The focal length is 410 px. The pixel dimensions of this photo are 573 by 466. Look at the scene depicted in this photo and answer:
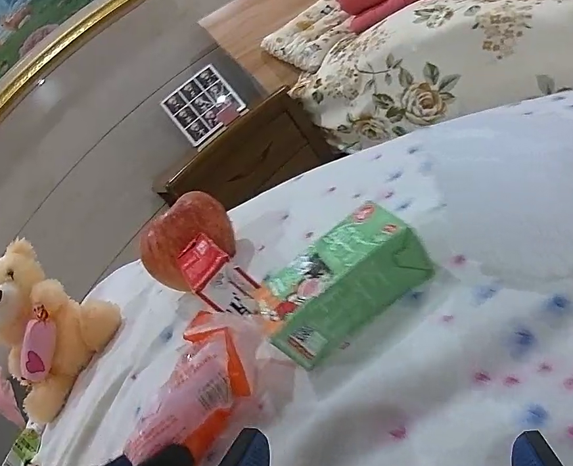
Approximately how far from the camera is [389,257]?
183 millimetres

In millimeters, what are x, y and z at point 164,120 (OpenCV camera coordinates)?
(-509, -470, 1568)

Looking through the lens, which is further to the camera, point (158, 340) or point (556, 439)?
point (158, 340)

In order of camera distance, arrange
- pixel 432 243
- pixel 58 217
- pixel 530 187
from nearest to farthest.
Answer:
1. pixel 530 187
2. pixel 432 243
3. pixel 58 217

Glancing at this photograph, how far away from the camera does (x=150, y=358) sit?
33.4cm

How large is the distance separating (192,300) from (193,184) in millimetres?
968

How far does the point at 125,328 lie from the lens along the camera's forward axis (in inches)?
18.13

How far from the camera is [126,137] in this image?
1.512 meters

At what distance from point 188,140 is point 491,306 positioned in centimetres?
160.4

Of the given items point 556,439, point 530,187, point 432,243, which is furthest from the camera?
point 432,243

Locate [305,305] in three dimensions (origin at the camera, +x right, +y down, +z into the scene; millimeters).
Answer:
(9, 33, 181)

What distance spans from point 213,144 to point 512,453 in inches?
50.89

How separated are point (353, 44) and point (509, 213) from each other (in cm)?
122.8

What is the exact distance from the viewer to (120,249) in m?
1.549

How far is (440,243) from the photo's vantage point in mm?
200

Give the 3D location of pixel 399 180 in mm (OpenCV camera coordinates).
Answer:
(79, -39, 283)

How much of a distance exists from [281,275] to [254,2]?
168.2cm

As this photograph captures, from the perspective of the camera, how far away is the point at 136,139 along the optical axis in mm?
1531

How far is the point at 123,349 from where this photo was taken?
1.315 ft

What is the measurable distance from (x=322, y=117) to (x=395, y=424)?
131.7 centimetres

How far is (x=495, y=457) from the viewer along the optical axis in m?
0.100

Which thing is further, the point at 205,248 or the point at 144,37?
the point at 144,37

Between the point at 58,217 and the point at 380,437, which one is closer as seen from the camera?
the point at 380,437
